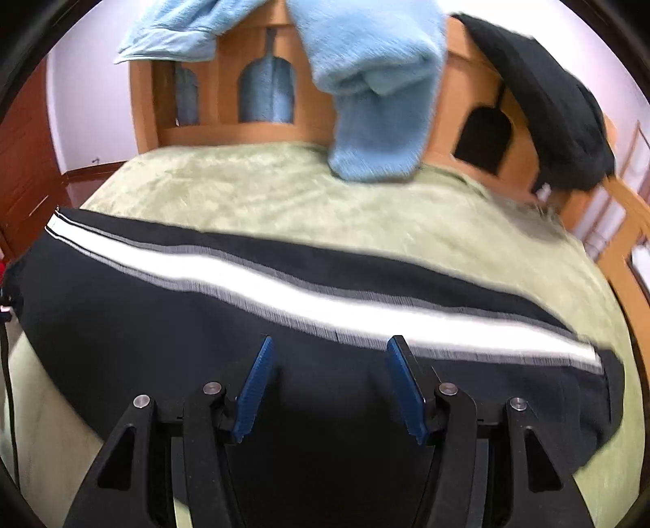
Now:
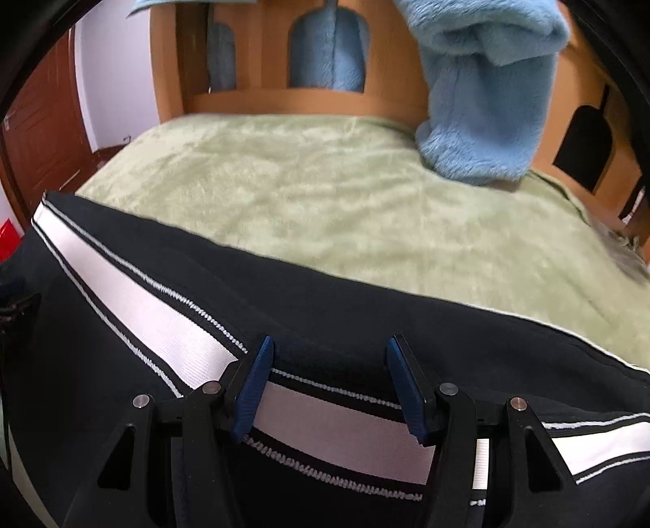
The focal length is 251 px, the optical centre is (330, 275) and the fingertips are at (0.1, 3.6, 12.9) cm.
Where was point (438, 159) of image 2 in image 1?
[340, 169]
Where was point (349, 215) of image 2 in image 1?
[274, 212]
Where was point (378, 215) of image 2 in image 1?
[291, 210]
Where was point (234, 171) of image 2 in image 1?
[204, 190]
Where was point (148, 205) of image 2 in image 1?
[149, 215]
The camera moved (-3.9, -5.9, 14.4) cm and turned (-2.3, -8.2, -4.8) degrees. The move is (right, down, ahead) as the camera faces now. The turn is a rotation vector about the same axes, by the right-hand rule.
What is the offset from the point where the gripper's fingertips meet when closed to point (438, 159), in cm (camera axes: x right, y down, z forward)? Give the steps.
In image 1: (340, 169)
Lens distortion: too large to triangulate
Depth by eye ≈ 26.9 cm
Right of the camera ≈ 13.6 cm
Down from the camera ≈ -14.6 cm
Offset = (right, down, depth) - fingertips = (13.6, -14.6, 26.9) - (0.1, 3.6, 12.9) = (13.5, -18.2, 14.0) cm
Would the fingertips close on that exact spot? no
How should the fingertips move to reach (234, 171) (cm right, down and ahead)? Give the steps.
In image 1: (204, 190)
Lens distortion: too large to triangulate
Depth by eye ≈ 25.3 cm
Right of the camera ≈ -10.9 cm
Down from the camera ≈ -11.9 cm
Offset = (right, down, depth) - fingertips = (-10.9, -11.9, 25.3) - (0.1, 3.6, 12.9) = (-11.0, -15.5, 12.4) cm
Would the fingertips close on that exact spot? no
